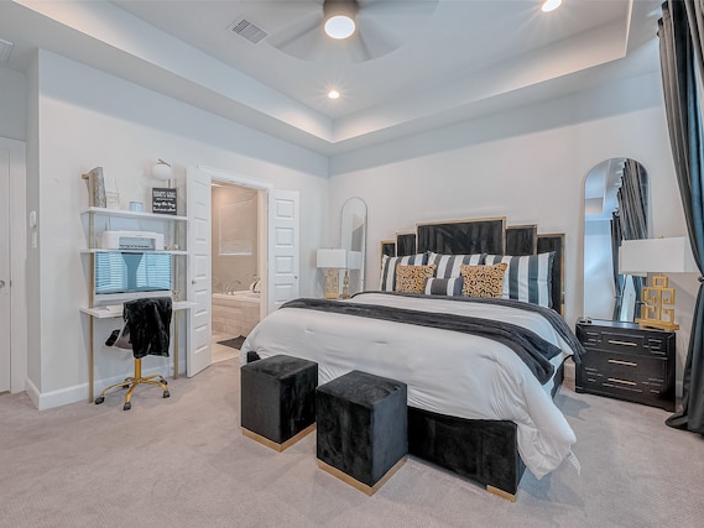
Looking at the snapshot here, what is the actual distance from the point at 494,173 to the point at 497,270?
1.28 metres

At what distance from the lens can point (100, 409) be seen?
8.70ft

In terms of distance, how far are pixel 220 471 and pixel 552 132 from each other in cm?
424

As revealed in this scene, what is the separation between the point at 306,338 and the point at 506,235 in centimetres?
264

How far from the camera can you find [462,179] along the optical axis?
4343 millimetres

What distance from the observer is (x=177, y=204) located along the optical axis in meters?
3.51

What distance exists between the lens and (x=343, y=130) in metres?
4.85

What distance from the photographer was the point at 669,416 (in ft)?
9.04

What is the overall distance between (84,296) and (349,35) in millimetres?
2990

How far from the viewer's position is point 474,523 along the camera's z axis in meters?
1.61

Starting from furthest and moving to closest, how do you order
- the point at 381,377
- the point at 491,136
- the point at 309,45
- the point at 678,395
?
1. the point at 491,136
2. the point at 678,395
3. the point at 309,45
4. the point at 381,377

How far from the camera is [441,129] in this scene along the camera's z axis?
14.7ft

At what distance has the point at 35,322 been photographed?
2756 millimetres

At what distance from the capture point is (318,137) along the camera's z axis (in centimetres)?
474

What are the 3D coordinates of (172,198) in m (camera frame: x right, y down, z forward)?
(-1.78, -0.65, 3.35)

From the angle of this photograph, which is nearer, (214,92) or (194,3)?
(194,3)

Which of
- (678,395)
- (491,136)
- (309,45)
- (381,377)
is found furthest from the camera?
(491,136)

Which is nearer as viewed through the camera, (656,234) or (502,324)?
(502,324)

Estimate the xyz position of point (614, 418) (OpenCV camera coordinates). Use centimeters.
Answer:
(195, 115, 270)

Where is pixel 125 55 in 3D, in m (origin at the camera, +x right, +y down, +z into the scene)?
(-1.88, -1.73, 2.79)

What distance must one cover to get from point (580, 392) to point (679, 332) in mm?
942

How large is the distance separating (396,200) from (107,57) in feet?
11.4
